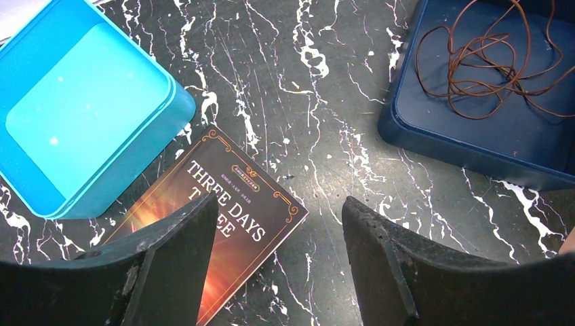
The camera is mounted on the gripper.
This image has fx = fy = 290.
### Imagine sliding the navy tray at pixel (512, 146) to where the book at pixel (262, 214) is: how far left/right, up/down and forward/back does it go, by the camera's axes? (Unit: inches) Use signs: + is right and up and forward. Return JSON.
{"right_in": -9.9, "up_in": -2.7, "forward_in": 0.0}

### Please state whether the light blue tray at pixel (96, 108) is down or up from the book at pixel (262, 214) in the image frame. Return JSON.
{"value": "up"}

### State whether the fingertips appear to the right or left of the light blue tray at pixel (96, 108) in the image. Return JSON.
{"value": "right"}

